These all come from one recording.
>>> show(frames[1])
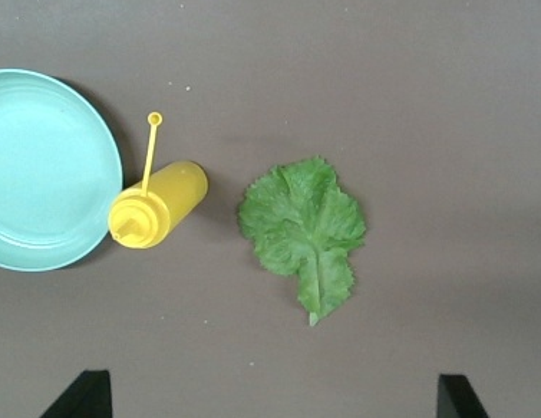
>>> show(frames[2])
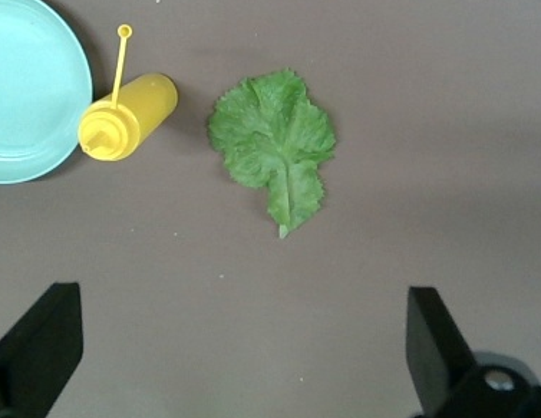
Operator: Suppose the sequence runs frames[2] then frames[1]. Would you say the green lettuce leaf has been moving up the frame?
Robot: No
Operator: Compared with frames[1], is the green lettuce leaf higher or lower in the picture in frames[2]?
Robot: Higher
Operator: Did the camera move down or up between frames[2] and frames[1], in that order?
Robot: Up
